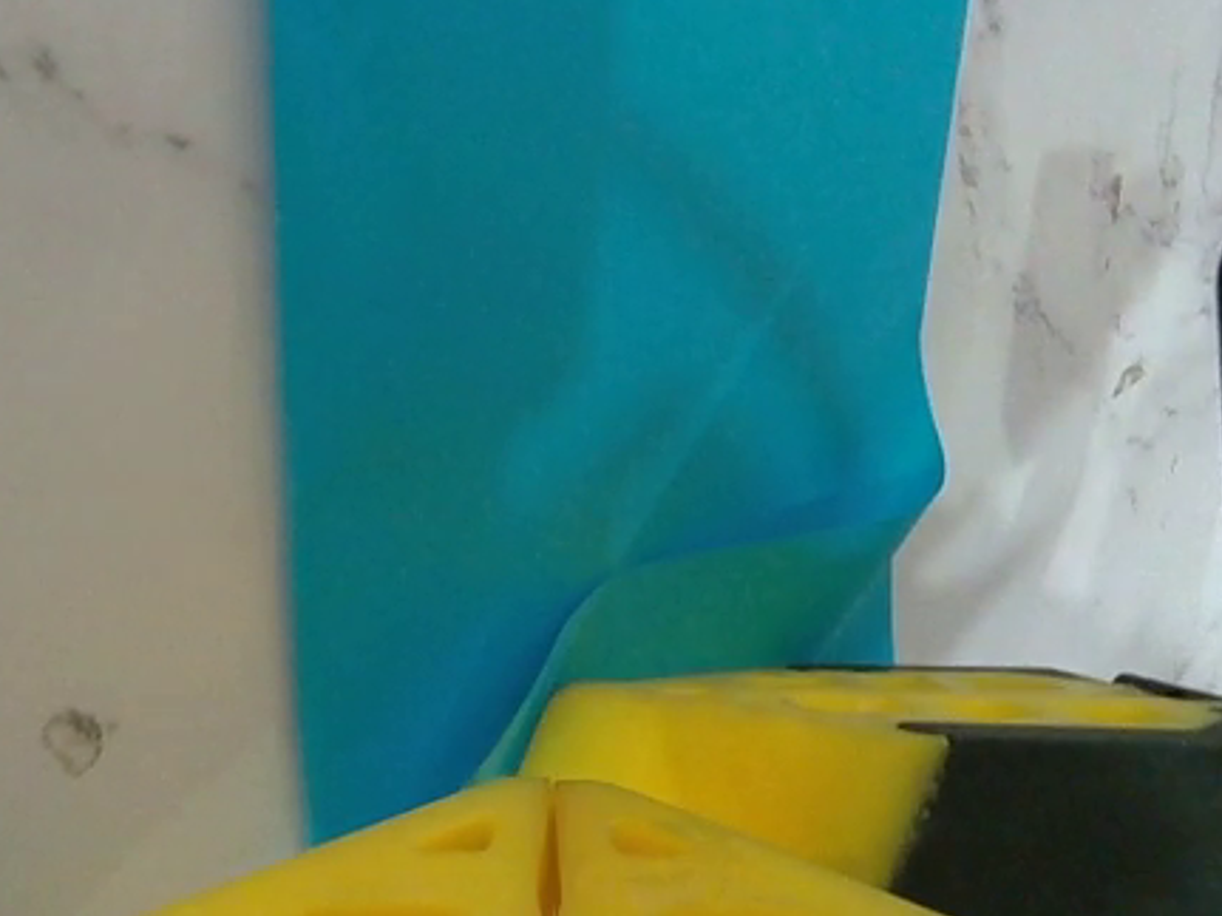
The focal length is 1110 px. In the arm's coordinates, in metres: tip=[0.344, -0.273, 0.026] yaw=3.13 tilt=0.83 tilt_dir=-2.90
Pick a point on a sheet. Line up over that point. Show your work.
Sheet: pixel (605, 245)
Where the gripper would land: (448, 773)
Gap right in the picture ≈ 0.019 m
Gap up in the picture ≈ 0.048 m
Picture right, in the arm's axes = (cos(yaw), sin(yaw)) = (cos(3.13), sin(3.13)) = (-1.000, 0.012)
Picture up, in the arm's axes = (-sin(yaw), cos(yaw)) = (-0.012, -1.000)
Move = gap right × picture right + gap up × picture up = 0.019 × (-1.000, 0.012) + 0.048 × (-0.012, -1.000) = (-0.020, -0.048) m
New position = tip + move = (0.344, -0.273) + (-0.020, -0.048) = (0.324, -0.321) m
Length of the move = √((-0.020)² + (-0.048)²) = 0.052 m
Lined up already (within 0.02 m)? 0.052 ≥ 0.02, so no
